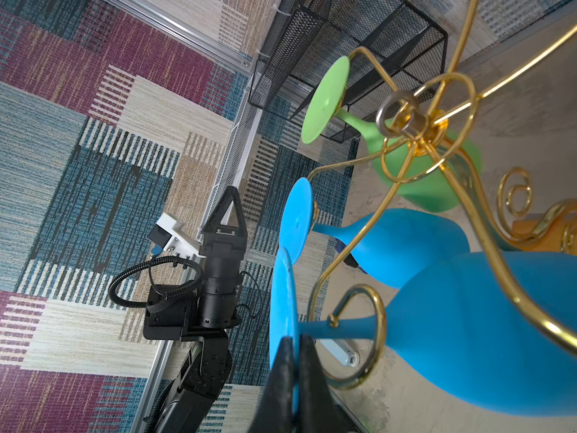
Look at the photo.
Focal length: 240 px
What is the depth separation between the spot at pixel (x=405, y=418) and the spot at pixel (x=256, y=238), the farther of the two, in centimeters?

Along the viewing axis, the spot at pixel (x=256, y=238) lies beyond the spot at pixel (x=405, y=418) by 33 centimetres.

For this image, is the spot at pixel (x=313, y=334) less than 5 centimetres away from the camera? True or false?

False.

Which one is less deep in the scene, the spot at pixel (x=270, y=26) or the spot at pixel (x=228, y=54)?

Weighing the spot at pixel (x=270, y=26) against the spot at pixel (x=228, y=54) for camera distance, the nearer is the spot at pixel (x=270, y=26).

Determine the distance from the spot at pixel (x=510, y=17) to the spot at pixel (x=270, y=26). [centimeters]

A straight line from the spot at pixel (x=510, y=17) to the spot at pixel (x=270, y=26) would be 46 centimetres long.

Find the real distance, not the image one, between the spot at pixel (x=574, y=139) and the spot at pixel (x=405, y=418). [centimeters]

A string stretched from the spot at pixel (x=574, y=139) to the spot at pixel (x=405, y=418) would measure 47 centimetres.

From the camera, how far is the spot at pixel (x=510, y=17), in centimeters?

In this image, the depth of the spot at pixel (x=510, y=17) is roughly 42 centimetres.

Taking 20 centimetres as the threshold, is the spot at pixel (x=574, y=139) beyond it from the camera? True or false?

True.

